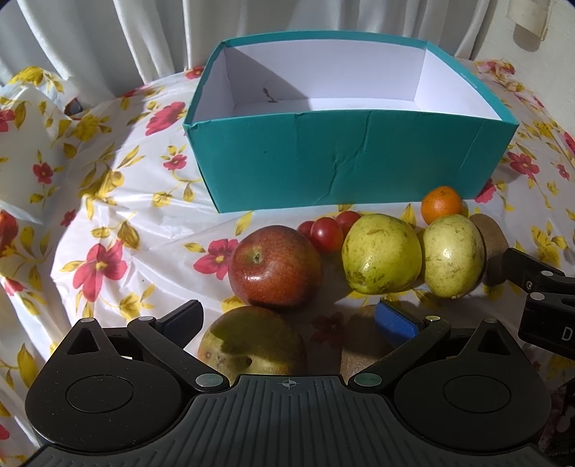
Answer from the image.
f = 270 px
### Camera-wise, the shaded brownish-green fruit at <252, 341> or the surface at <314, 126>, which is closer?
the shaded brownish-green fruit at <252, 341>

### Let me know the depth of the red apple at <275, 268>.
0.165 meters

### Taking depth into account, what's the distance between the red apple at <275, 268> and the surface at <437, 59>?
0.340 meters

